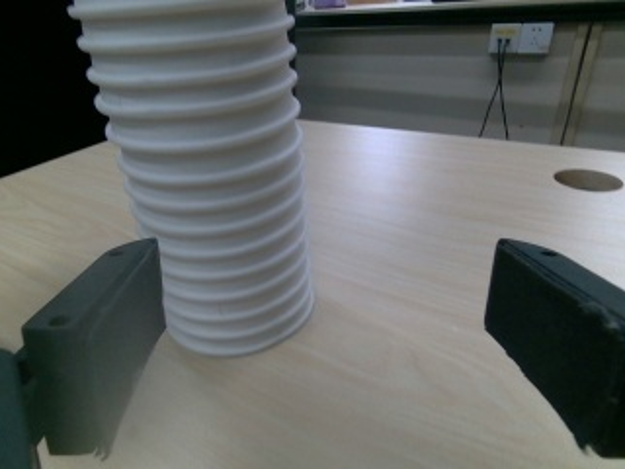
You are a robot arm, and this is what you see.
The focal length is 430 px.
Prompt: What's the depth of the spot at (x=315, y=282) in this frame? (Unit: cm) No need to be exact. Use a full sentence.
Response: In camera coordinates, the spot at (x=315, y=282) has a depth of 26 centimetres.

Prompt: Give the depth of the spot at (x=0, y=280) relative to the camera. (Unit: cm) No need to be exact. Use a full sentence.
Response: Seen from the camera, the spot at (x=0, y=280) lies at a depth of 28 centimetres.

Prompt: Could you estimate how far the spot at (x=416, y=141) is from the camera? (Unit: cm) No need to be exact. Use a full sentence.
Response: Relative to the camera, the spot at (x=416, y=141) sits at a depth of 49 centimetres.

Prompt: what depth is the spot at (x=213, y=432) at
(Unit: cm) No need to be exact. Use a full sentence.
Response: From the viewpoint of this photo, the spot at (x=213, y=432) is 17 centimetres away.

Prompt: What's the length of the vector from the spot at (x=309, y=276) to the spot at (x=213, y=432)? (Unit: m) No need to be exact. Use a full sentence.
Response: As the crow flies, the spot at (x=309, y=276) to the spot at (x=213, y=432) is 0.09 metres.

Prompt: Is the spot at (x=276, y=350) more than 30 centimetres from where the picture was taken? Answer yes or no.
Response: No.

